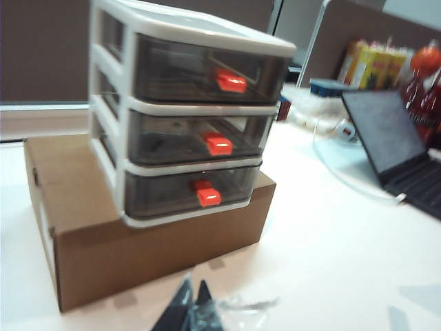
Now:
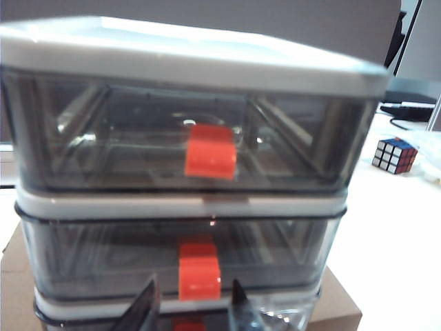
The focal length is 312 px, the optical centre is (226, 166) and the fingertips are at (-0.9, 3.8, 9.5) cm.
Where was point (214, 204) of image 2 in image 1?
[225, 108]
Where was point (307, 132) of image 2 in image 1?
[252, 79]
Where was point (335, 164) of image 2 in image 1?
[271, 91]
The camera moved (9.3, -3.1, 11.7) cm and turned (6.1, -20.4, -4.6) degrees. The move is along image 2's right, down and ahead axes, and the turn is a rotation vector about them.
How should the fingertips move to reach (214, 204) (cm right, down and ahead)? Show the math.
Match in image 1: (225, 108)
Lens distortion: small
With the camera's turn undone = (225, 108) rotated by (-6.1, 20.4, 4.6) degrees = (344, 144)
Disparity in x = 344 − 214 = 130 px
Pixels from centre = 344 − 226 = 118 px
Depth = (focal length × move right − pixels from centre × move ahead) ÷ disparity = (312 × 9.3 − 118 × 11.7) ÷ 130 = (2901.6 − 1380.6) ÷ 130 = 1521 ÷ 130 = 11.7 cm
Right of the camera = (x − centre x) × depth ÷ focal length = (214 − 226) × 11.7 ÷ 312 = -0.4 cm
Down from the camera = (y − centre y) × depth ÷ focal length = (204 − 166) × 11.7 ÷ 312 = 1.4 cm
From the fingertips = (right, down, depth) − fingertips = (-0.4, 1.4, 11.7) − (-0.9, 3.8, 9.5) = (0.5, -2.4, 2.2) cm
If I closed now, would that point be between the fingertips? no
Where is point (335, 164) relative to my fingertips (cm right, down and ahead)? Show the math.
Match in image 1: (271, 91)
Lens distortion: small
With the camera's turn undone = (271, 91) rotated by (-6.1, 20.4, 4.6) degrees = (399, 127)
Disparity in x = 399 − 335 = 64 px
Pixels from centre = 399 − 226 = 173 px
Depth = (focal length × move right − pixels from centre × move ahead) ÷ disparity = (312 × 9.3 − 173 × 11.7) ÷ 64 = (2901.6 − 2024.1) ÷ 64 = 877.5 ÷ 64 = 13.7 cm
Right of the camera = (x − centre x) × depth ÷ focal length = (335 − 226) × 13.7 ÷ 312 = 4.8 cm
Down from the camera = (y − centre y) × depth ÷ focal length = (164 − 166) × 13.7 ÷ 312 = -0.1 cm
From the fingertips = (right, down, depth) − fingertips = (4.8, -0.1, 13.7) − (-0.9, 3.8, 9.5) = (5.7, -3.9, 4.2) cm
If I closed now, would that point be between the fingertips? no
